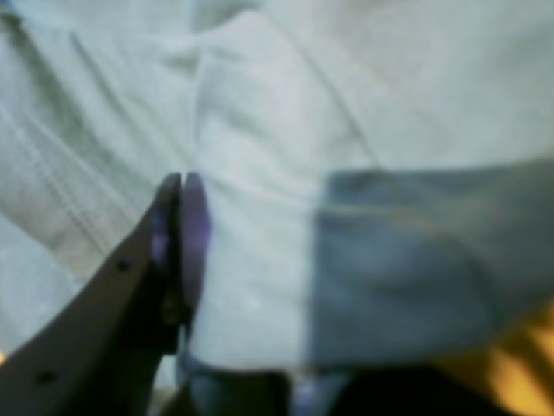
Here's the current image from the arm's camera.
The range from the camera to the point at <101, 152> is 13.3 centimetres.
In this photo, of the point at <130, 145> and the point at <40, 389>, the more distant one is the point at <130, 145>.
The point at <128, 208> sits 13.2 centimetres from the camera.
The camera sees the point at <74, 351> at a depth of 5.8 centimetres.
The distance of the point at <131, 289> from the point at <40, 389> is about 2.6 centimetres.
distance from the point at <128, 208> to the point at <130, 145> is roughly 2.0 centimetres
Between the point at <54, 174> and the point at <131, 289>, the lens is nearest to the point at <131, 289>.
